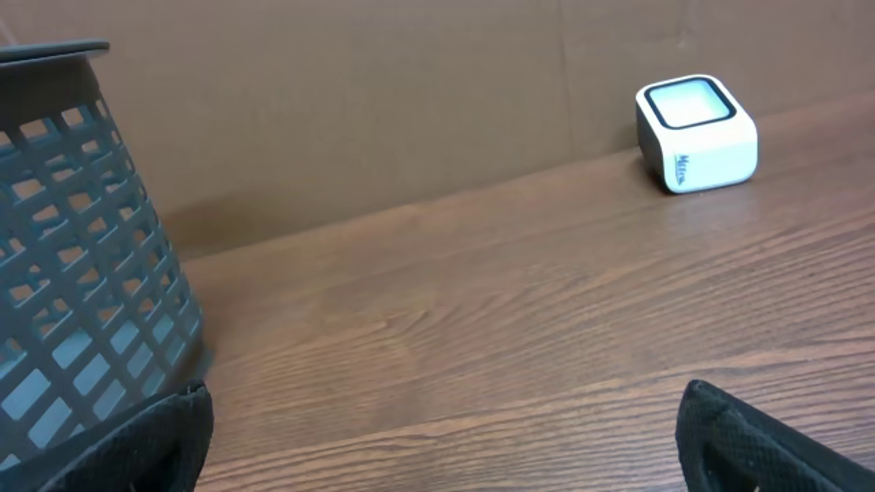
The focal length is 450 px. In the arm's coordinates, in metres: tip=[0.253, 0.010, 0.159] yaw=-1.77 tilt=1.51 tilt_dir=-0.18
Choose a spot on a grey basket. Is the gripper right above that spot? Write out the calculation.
Grey basket: pixel (101, 316)
Spot straight below the gripper: below the picture
Offset right in the picture ~ -0.252 m
Offset up in the picture ~ 0.172 m
Picture right, in the arm's axes = (cos(yaw), sin(yaw)) = (cos(-1.77), sin(-1.77)) = (-0.198, -0.980)
Picture up, in the arm's axes = (-sin(yaw), cos(yaw)) = (0.980, -0.198)
Move = offset right * picture right + offset up * picture up = -0.252 * (-0.198, -0.980) + 0.172 * (0.980, -0.198) = (0.218, 0.213) m
New position = tip + move = (0.253, 0.010) + (0.218, 0.213) = (0.471, 0.223) m
Distance to move = sqrt(0.218**2 + 0.213**2) = 0.305 m
Lined up (within 0.02 m)? 0.305 >= 0.02, so no
